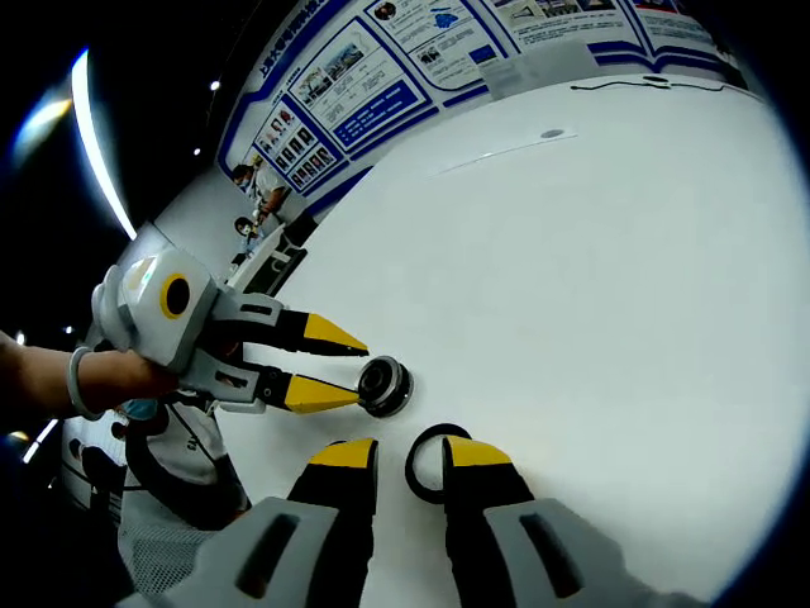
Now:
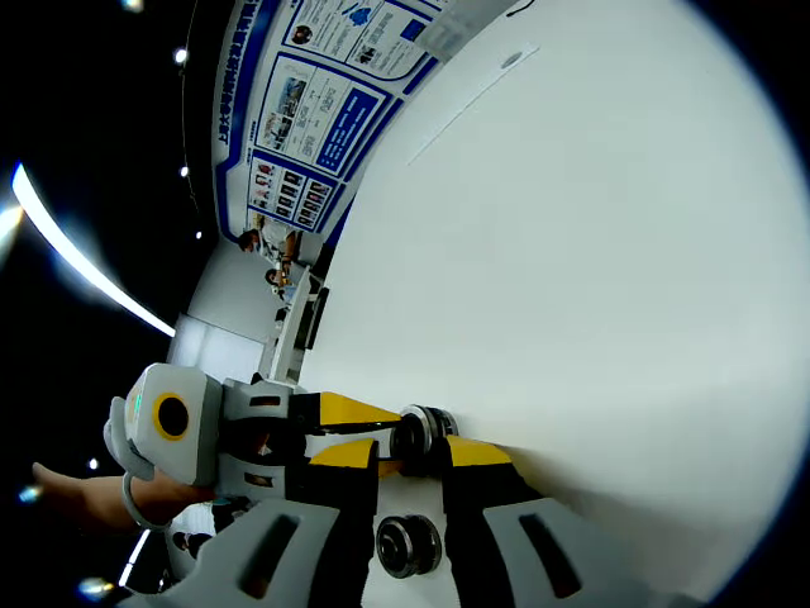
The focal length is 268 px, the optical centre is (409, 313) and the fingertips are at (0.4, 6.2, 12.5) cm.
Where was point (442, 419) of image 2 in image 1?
[407, 375]
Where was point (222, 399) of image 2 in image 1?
[214, 300]
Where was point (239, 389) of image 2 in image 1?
[230, 296]
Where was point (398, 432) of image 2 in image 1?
[368, 372]
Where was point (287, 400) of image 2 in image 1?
[278, 313]
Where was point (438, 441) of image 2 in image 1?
[403, 387]
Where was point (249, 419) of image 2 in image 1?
[236, 322]
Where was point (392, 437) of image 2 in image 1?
[362, 374]
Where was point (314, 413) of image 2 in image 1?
[300, 327]
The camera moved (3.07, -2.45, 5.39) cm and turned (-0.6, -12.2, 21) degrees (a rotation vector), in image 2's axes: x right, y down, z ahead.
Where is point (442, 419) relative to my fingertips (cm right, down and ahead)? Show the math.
In image 1: (407, 375)
Lens distortion: too large to triangulate
Depth by eye ≈ 13.3 cm
Right of the camera ≈ 1.7 cm
Down from the camera ≈ 5.6 cm
From the fingertips = (right, down, depth) − fingertips = (1.7, 5.6, 13.3) − (0.4, 6.2, 12.5) = (1.3, -0.6, 0.8) cm
Between the fingers? maybe
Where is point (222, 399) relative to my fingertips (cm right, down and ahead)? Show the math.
In image 1: (214, 300)
Lens distortion: too large to triangulate
Depth by eye ≈ 14.2 cm
Right of the camera ≈ -12.7 cm
Down from the camera ≈ 5.8 cm
From the fingertips = (right, down, depth) − fingertips = (-12.7, 5.8, 14.2) − (0.4, 6.2, 12.5) = (-13.1, -0.4, 1.7) cm
Between the fingers? no
